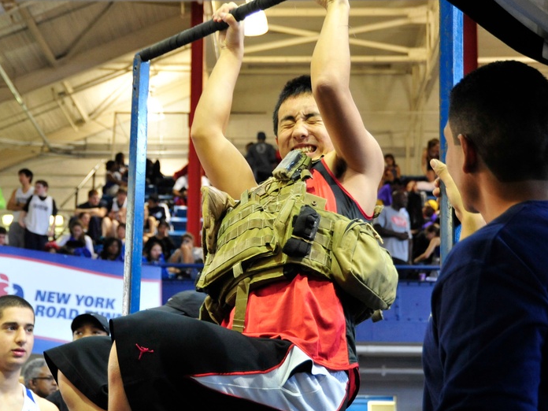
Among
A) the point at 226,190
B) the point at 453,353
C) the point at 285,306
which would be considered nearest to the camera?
the point at 453,353

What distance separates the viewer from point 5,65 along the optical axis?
724 inches

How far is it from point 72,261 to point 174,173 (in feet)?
28.7

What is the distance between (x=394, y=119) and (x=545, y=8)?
19.2 metres

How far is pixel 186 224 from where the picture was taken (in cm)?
1782

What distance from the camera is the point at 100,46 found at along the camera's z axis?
19.2 m

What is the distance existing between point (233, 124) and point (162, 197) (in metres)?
4.25

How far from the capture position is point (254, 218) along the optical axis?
2087 mm

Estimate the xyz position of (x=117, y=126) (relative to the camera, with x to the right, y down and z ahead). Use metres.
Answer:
(-3.75, -1.90, 22.07)

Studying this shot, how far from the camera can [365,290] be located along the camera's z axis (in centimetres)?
200

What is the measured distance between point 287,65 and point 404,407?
8.83m

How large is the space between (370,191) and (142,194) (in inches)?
42.5

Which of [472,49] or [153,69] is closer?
[472,49]

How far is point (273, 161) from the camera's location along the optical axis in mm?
14929

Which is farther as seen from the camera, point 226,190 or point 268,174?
point 268,174

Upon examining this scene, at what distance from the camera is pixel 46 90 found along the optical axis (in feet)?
66.0

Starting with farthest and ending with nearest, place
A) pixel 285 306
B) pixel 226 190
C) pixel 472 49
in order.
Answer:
pixel 472 49
pixel 226 190
pixel 285 306

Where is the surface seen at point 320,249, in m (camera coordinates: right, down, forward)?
(0.10, 0.10, 2.01)

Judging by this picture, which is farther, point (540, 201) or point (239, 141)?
point (239, 141)

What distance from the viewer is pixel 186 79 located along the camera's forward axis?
21.8 m

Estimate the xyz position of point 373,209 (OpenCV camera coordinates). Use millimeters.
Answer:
(252, 11, 2330)

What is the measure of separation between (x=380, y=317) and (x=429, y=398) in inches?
22.7

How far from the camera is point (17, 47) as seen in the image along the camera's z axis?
18032mm
